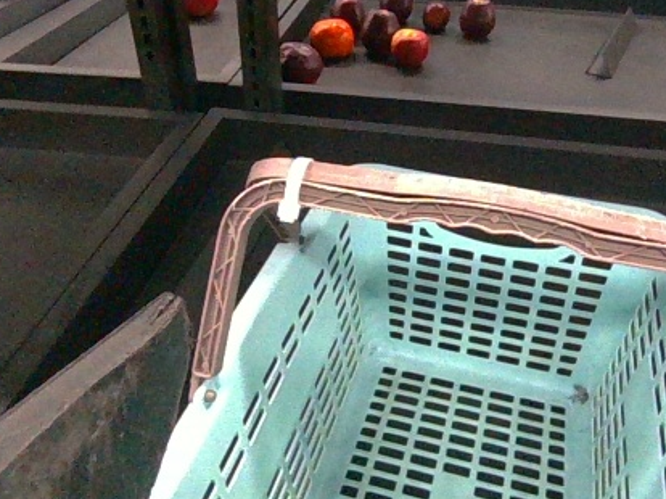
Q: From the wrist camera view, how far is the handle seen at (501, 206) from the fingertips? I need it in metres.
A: 0.206m from the fingertips.
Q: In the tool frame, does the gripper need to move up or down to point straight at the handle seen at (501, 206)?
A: It's down in the gripper's frame.
